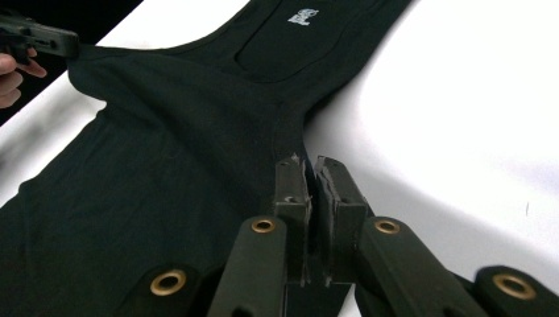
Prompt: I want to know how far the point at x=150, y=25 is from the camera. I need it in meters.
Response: 0.446 m

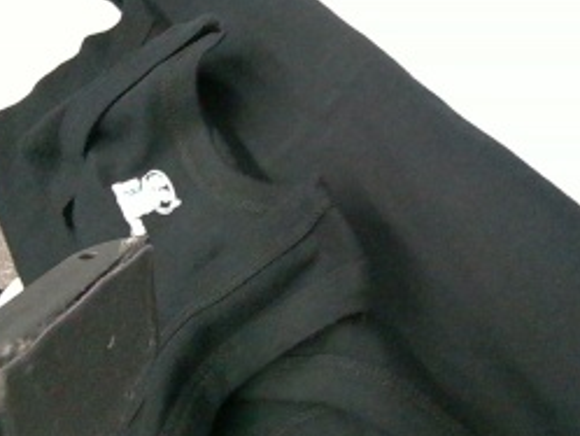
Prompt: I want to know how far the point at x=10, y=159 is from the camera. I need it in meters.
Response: 0.313 m

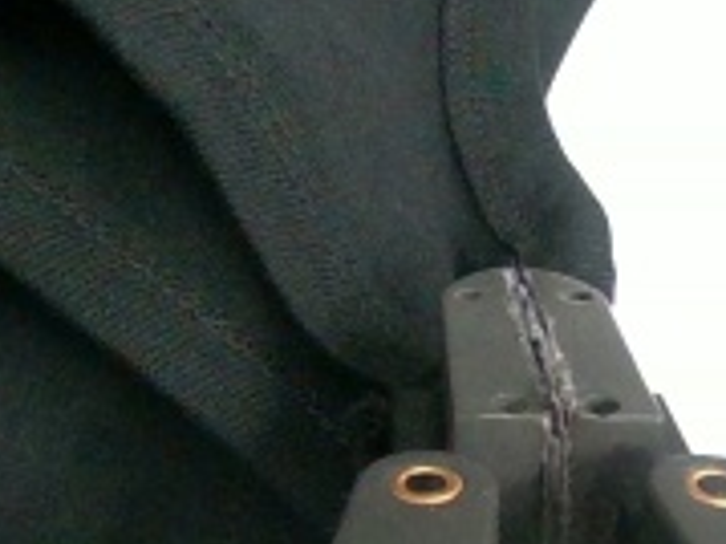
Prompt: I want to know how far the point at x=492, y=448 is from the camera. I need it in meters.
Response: 0.081 m

